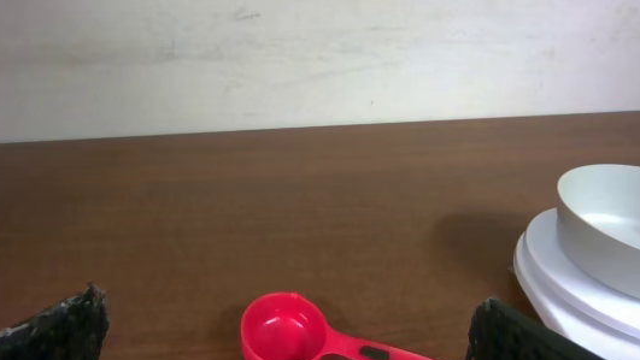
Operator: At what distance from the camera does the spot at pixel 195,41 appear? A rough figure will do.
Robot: Approximately 0.55 metres
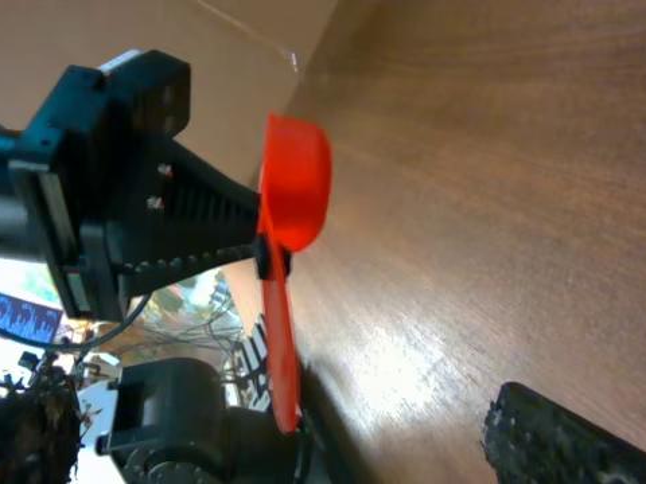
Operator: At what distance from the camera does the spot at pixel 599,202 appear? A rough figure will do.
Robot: Approximately 0.25 metres
